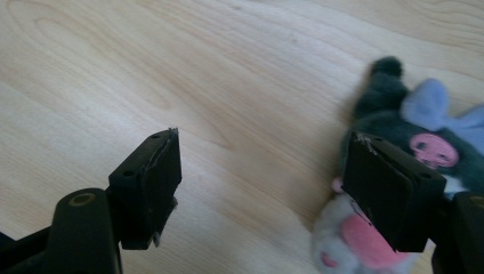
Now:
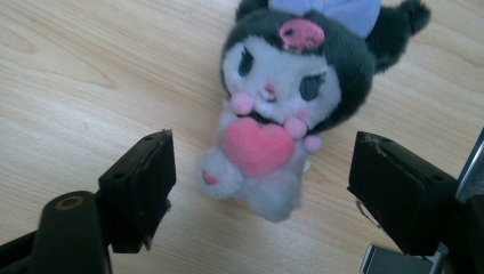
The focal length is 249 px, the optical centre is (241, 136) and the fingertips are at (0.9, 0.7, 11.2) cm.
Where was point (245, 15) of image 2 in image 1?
[369, 111]
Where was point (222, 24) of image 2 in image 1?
[335, 106]
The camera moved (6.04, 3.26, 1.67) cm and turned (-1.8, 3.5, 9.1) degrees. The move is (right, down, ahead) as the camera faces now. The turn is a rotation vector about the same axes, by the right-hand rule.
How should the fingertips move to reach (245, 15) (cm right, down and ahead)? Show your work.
Match in image 1: (369, 111)
Lens distortion: small
Corrected for the turn = (369, 111) rotated by (1.8, -3.5, -9.1) degrees = (345, 86)
Disparity in x = 345 - 245 = 100 px
Pixels from centre = 345 - 241 = 104 px
Depth = (focal length * move right - pixels from centre * move ahead) / disparity = (249 * 6.04 - 104 * 1.67) / 100 = (1503.96 - 173.68) / 100 = 1330.28 / 100 = 13.3 cm
Right of the camera = (x - centre x) * depth / focal length = (245 - 241) * 13.3 / 249 = 0.2 cm
Down from the camera = (y - centre y) * depth / focal length = (15 - 136) * 13.3 / 249 = -6.5 cm
From the fingertips = (right, down, depth) - fingertips = (0.2, -6.5, 13.3) - (0.9, 0.7, 11.2) = (-0.7, -7.2, 2.1) cm
Would the fingertips close on that exact spot? no
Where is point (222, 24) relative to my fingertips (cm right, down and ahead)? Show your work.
Match in image 1: (335, 106)
Lens distortion: small
Corrected for the turn = (335, 106) rotated by (1.8, -3.5, -9.1) degrees = (312, 86)
Disparity in x = 312 - 222 = 90 px
Pixels from centre = 312 - 241 = 71 px
Depth = (focal length * move right - pixels from centre * move ahead) / disparity = (249 * 6.04 - 71 * 1.67) / 90 = (1503.96 - 118.57) / 90 = 1385.39 / 90 = 15.4 cm
Right of the camera = (x - centre x) * depth / focal length = (222 - 241) * 15.4 / 249 = -1.2 cm
Down from the camera = (y - centre y) * depth / focal length = (24 - 136) * 15.4 / 249 = -6.9 cm
From the fingertips = (right, down, depth) - fingertips = (-1.2, -6.9, 15.4) - (0.9, 0.7, 11.2) = (-2.1, -7.6, 4.2) cm
Would the fingertips close on that exact spot? no
